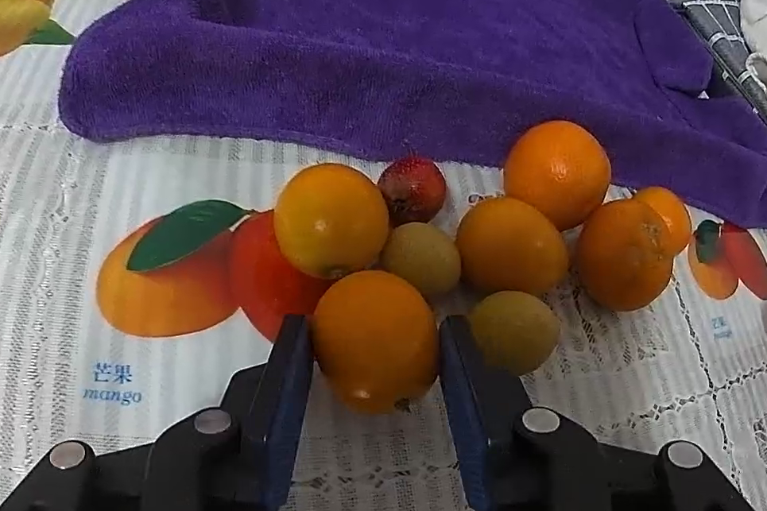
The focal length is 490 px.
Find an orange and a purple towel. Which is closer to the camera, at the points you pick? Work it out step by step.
Orange: at (375, 342), depth ≈ 10.9 cm
Purple towel: at (366, 20), depth ≈ 22.9 cm
Depths: 10.9 < 22.9
Closer: orange
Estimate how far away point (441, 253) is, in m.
0.142
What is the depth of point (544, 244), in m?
0.150
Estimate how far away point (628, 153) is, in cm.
20.1
